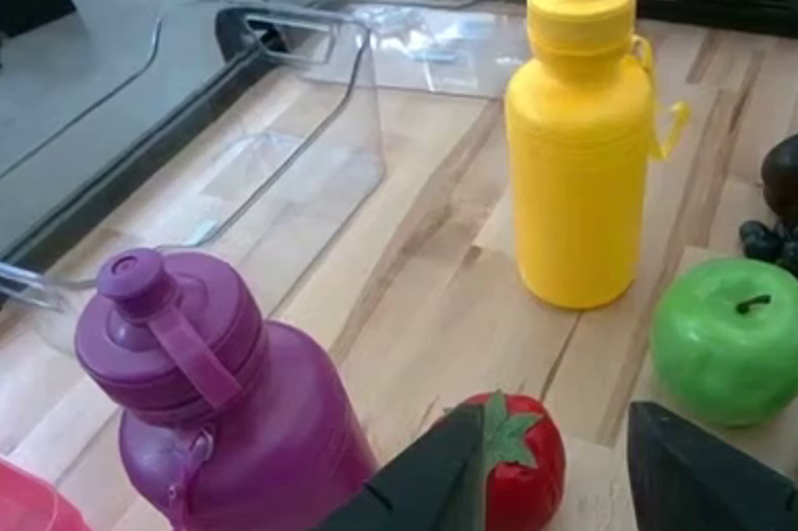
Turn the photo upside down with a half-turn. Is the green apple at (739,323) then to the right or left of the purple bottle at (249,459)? Left.
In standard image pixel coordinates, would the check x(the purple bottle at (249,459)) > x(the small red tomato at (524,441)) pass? No.
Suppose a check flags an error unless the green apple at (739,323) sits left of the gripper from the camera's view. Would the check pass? No.
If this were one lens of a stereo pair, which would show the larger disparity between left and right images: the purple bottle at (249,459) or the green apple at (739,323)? The purple bottle.
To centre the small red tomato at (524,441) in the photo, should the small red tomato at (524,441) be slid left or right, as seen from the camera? Left.
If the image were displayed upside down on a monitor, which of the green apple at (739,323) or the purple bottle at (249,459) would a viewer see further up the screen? The purple bottle.
